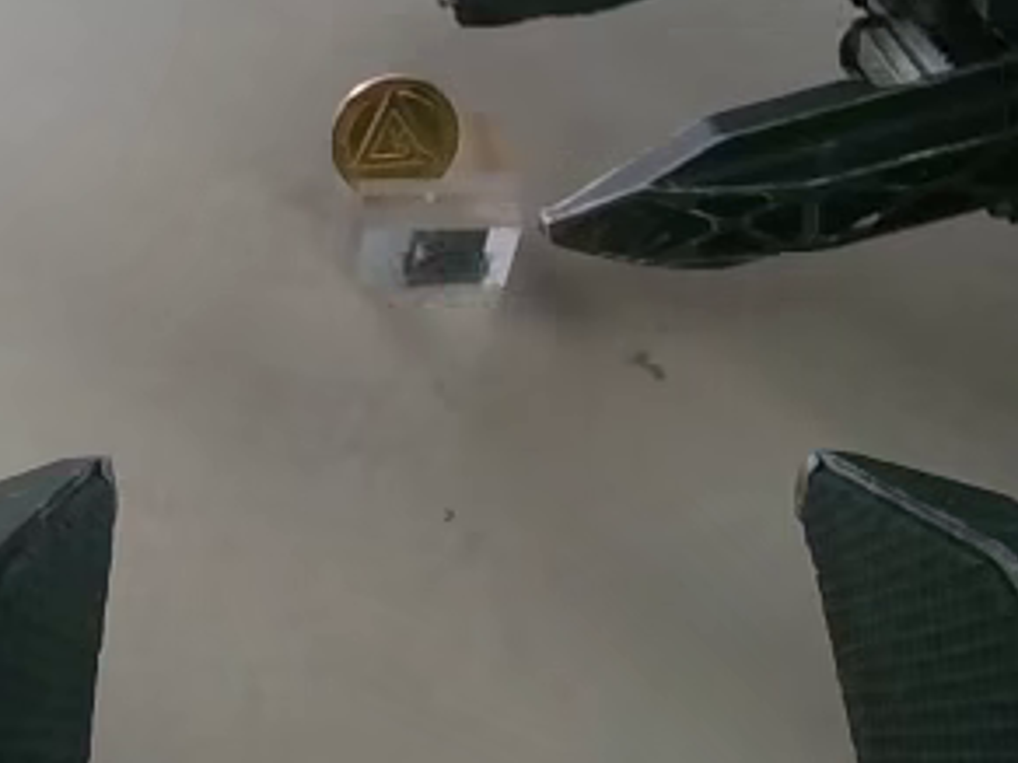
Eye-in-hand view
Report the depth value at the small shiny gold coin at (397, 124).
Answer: 25.8 cm
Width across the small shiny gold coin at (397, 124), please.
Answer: 2.4 cm
